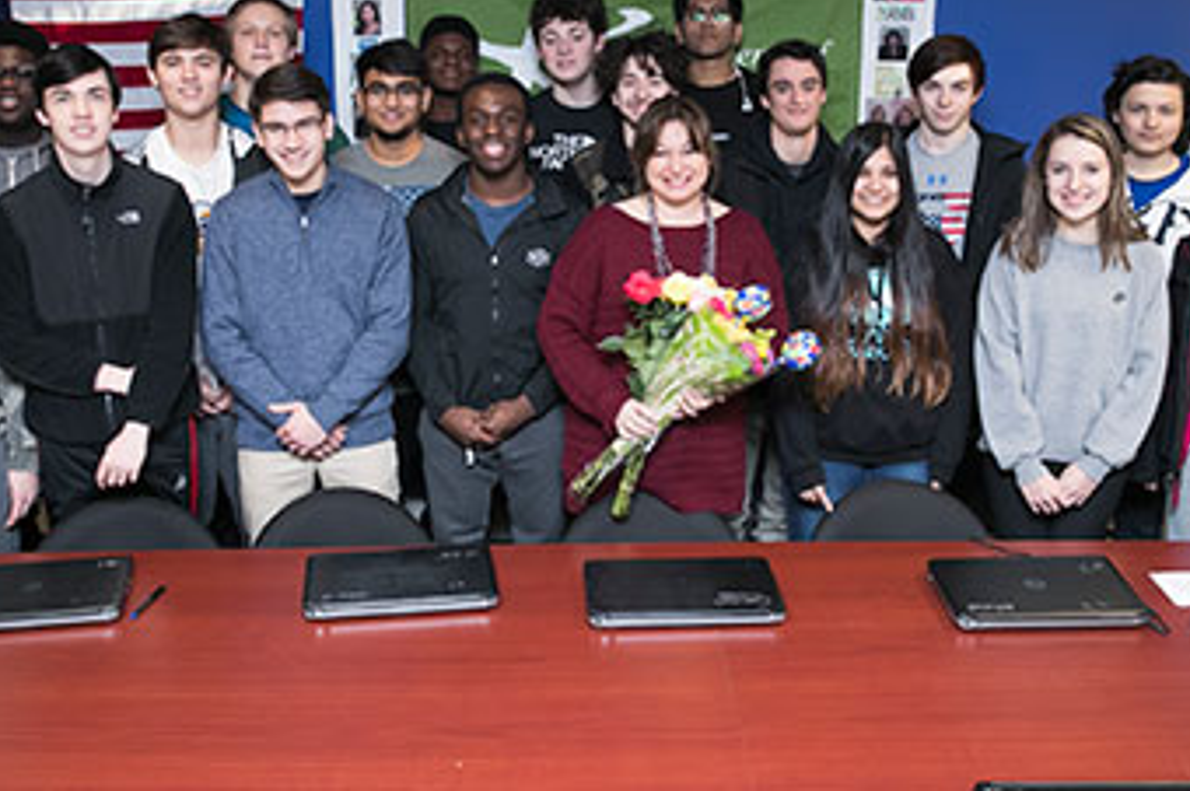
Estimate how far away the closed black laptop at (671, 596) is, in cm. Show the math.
Edge pixels: (584, 596), (782, 592)
Actual span ~ 34.8 cm
Span in the image = sqrt((782 - 584)**2 + (596 - 592)**2) = 198 px
Focal length ~ 1160 px
Depth = focal length * actual span / span in the image = 1160 * 34.8 / 198 = 203.9 cm
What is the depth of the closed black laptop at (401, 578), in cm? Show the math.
Edge pixels: (302, 588), (497, 577)
Actual span ~ 35.3 cm
Span in the image = sqrt((497 - 302)**2 + (588 - 577)**2) = 195 px
Depth = focal length * actual span / span in the image = 1160 * 35.3 / 195 = 210.0 cm
